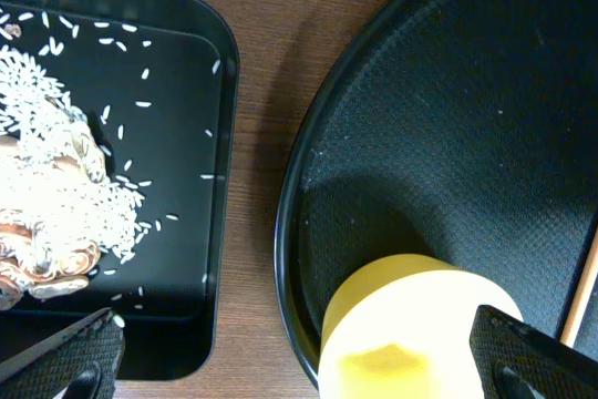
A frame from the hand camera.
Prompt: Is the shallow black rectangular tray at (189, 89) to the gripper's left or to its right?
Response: Left, judging by the image.

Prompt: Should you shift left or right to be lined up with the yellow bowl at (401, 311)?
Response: My answer: right.

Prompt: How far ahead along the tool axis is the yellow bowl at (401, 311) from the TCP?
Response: Estimated 0.075 metres.

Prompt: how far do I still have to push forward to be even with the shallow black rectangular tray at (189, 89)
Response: About 0.123 metres along the axis.

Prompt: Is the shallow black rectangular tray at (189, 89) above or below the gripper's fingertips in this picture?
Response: The shallow black rectangular tray at (189, 89) appears above the gripper's fingertips in the picture.

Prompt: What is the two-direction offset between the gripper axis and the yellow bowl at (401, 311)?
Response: It's 0.055 metres to the right and 0.065 metres down.

